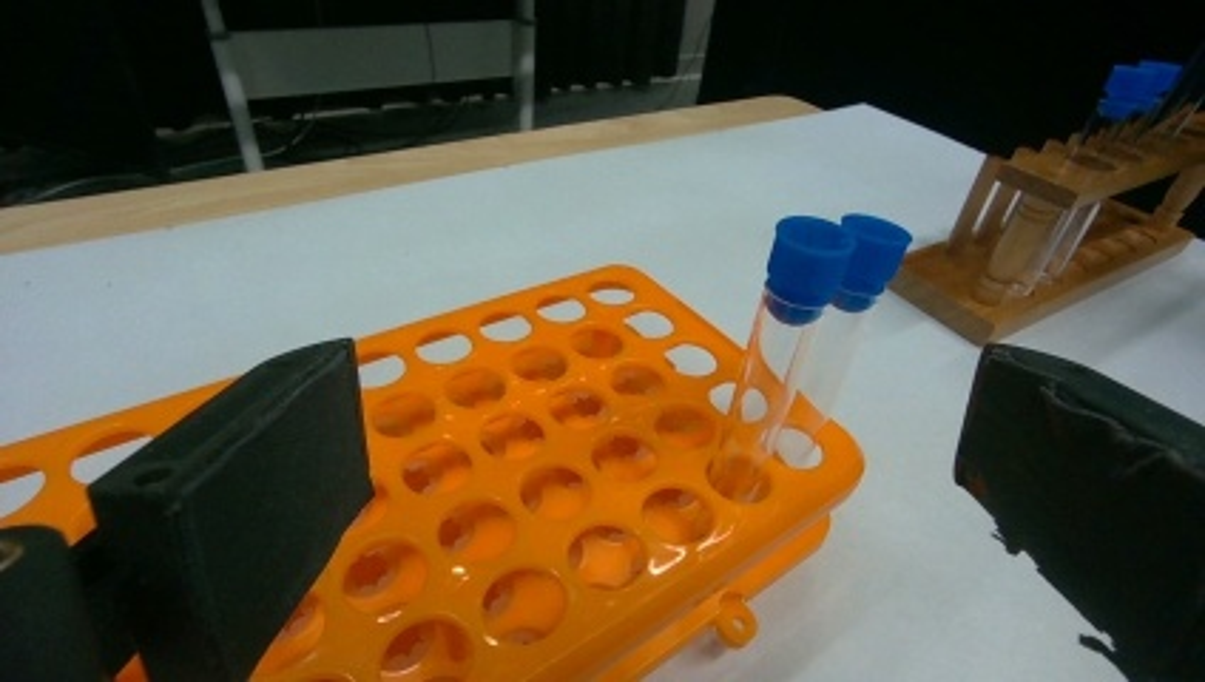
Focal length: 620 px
- If only the right half of the picture were kept, would the blue cap located at (814, 245) be cropped out?
= no
- Is it true that the blue cap located at (814, 245) is anywhere but the right half of the image?
= no
